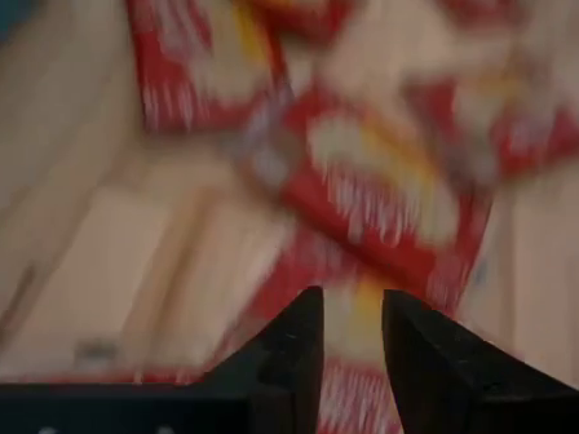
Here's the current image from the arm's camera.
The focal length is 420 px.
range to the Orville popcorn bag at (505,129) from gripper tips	0.299m.
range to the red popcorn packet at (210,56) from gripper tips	0.240m.
